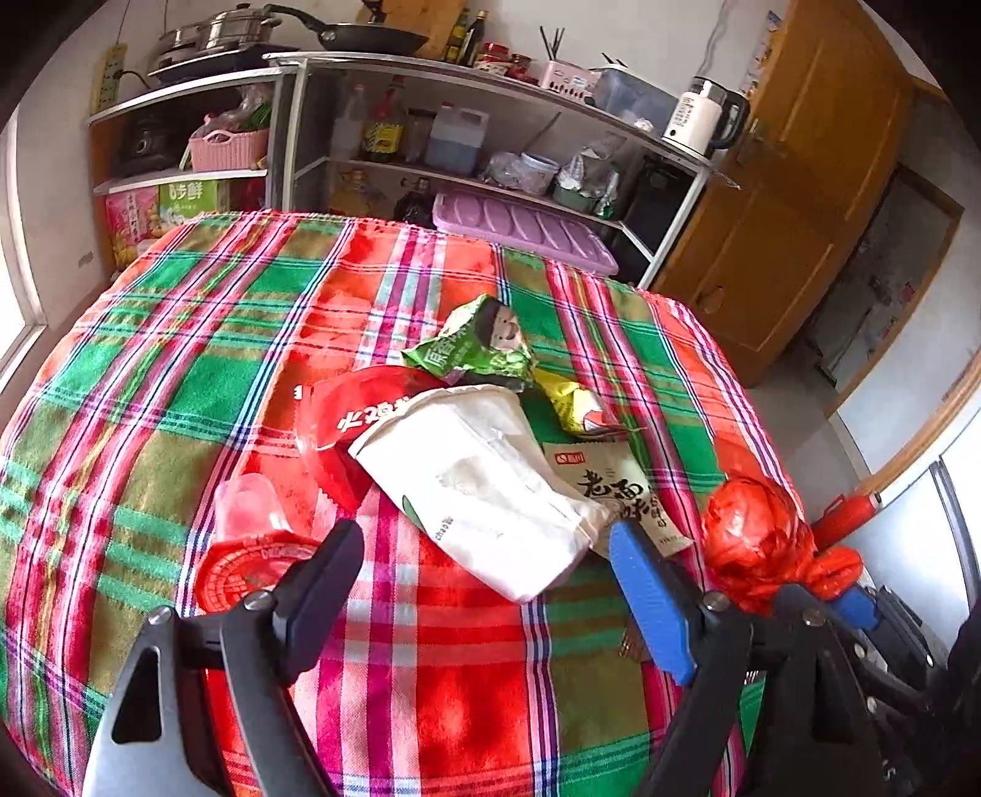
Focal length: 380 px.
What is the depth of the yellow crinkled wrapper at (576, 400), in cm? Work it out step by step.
Actual size ≈ 2.1 cm
Opposite edges: (558, 418), (589, 390)
Apparent size = √((589 − 558)² + (418 − 390)²) = 42 px
Distance from the camera = focal length × actual size ÷ apparent size = 380 × 2.1 ÷ 42 = 19.0 cm
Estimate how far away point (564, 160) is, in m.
1.02
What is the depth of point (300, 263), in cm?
23.8
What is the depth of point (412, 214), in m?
1.04
